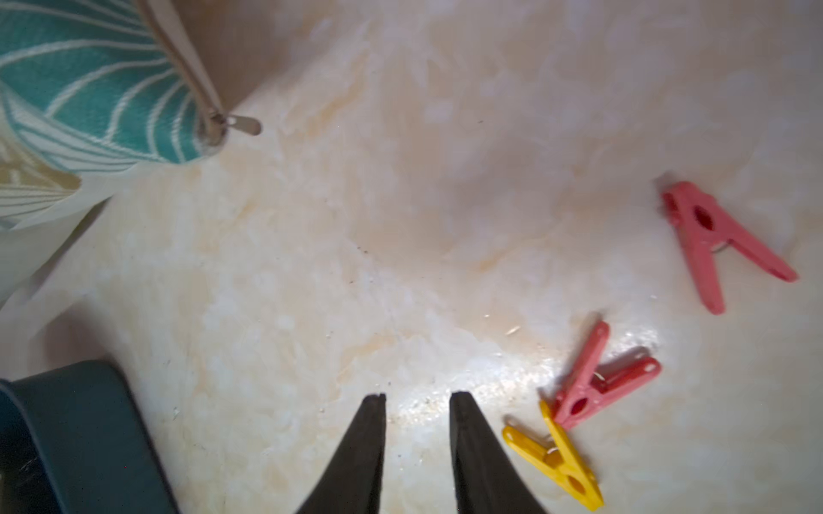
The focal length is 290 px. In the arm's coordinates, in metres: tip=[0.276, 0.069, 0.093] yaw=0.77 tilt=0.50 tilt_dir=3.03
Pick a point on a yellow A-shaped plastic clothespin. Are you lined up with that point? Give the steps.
Yellow A-shaped plastic clothespin: at (558, 461)
Going straight down, the gripper lands at: (468, 332)
Gap right in the picture ≈ 0.050 m
Gap up in the picture ≈ -0.060 m
Picture right, in the arm's axes = (cos(yaw), sin(yaw)) = (cos(0.77), sin(0.77)) = (0.718, 0.696)
Picture up, in the arm's axes = (-sin(yaw), cos(yaw)) = (-0.696, 0.718)
Move = gap right × picture right + gap up × picture up = 0.050 × (0.718, 0.696) + (-0.060) × (-0.696, 0.718) = (0.078, -0.008) m
Target = tip + move = (0.276, 0.069) + (0.078, -0.008) = (0.354, 0.061) m
Distance to move = √(0.078² + (-0.008)²) = 0.078 m
Lined up (within 0.02 m)? 0.078 ≥ 0.02, so no
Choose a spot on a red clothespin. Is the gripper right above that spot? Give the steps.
Red clothespin: at (704, 223)
Going straight down, the gripper lands at: (468, 332)
Gap right in the picture ≈ 0.104 m
Gap up in the picture ≈ 0.061 m
Picture right, in the arm's axes = (cos(yaw), sin(yaw)) = (cos(0.77), sin(0.77)) = (0.718, 0.696)
Picture up, in the arm's axes = (-sin(yaw), cos(yaw)) = (-0.696, 0.718)
Move = gap right × picture right + gap up × picture up = 0.104 × (0.718, 0.696) + 0.061 × (-0.696, 0.718) = (0.032, 0.116) m
Target = tip + move = (0.276, 0.069) + (0.032, 0.116) = (0.308, 0.185) m
Distance to move = √(0.032² + 0.116²) = 0.120 m
Lined up (within 0.02 m)? 0.120 ≥ 0.02, so no
